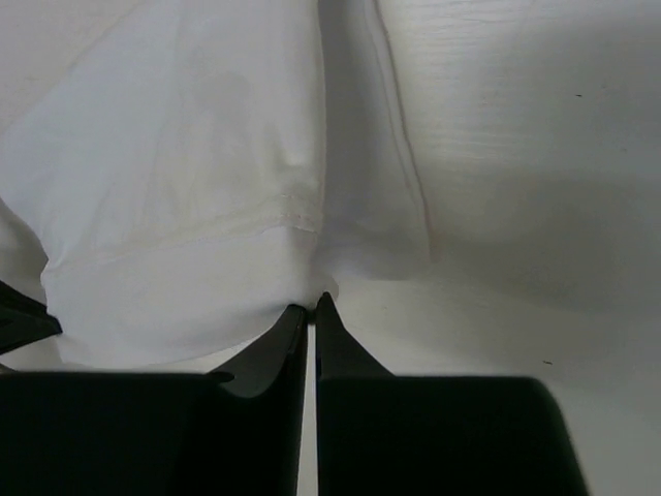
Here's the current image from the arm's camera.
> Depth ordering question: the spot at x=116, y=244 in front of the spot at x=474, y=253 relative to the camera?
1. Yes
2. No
2
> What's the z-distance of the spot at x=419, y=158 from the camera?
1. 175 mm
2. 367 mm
1
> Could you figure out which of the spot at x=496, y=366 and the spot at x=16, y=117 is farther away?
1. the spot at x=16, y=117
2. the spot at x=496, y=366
1
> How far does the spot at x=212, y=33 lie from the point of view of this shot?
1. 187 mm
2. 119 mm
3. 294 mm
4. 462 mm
1
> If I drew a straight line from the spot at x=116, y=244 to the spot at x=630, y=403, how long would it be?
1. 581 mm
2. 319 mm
2
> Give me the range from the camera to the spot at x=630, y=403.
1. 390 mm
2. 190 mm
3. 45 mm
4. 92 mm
2
